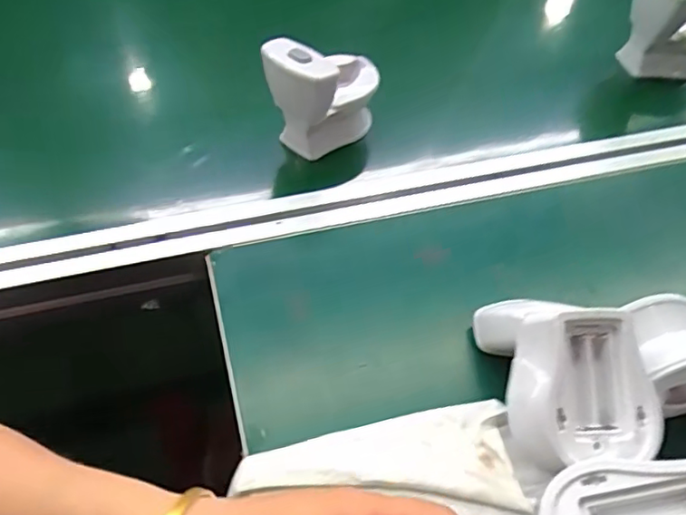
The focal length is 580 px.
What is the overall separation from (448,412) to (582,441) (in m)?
0.081

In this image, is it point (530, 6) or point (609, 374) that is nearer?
point (609, 374)

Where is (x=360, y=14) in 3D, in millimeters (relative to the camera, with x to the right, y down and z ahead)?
(41, -596, 1435)

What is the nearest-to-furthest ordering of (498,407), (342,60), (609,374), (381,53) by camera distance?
1. (609,374)
2. (498,407)
3. (342,60)
4. (381,53)

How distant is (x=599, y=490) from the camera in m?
0.296

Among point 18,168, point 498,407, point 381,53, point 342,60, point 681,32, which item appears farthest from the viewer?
point 381,53

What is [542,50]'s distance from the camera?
175.9 centimetres

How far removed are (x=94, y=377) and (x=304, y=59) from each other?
348mm

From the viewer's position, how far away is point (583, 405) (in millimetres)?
341

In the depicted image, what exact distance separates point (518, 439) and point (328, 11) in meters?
1.254

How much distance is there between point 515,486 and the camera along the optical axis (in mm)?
346

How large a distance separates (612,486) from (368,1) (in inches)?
52.48

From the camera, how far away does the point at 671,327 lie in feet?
1.199

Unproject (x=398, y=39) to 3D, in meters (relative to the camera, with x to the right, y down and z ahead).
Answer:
(0.142, -0.566, 1.520)

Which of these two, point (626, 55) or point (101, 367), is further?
point (626, 55)

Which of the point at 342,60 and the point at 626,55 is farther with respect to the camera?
the point at 626,55

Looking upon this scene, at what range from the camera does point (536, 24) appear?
166.0cm

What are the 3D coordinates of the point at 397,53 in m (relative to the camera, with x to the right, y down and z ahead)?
(0.142, -0.543, 1.555)

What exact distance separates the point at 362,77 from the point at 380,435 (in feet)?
1.011

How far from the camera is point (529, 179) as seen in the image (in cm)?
50.7

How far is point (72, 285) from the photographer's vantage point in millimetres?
424

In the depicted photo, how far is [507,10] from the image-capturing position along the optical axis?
1525 mm
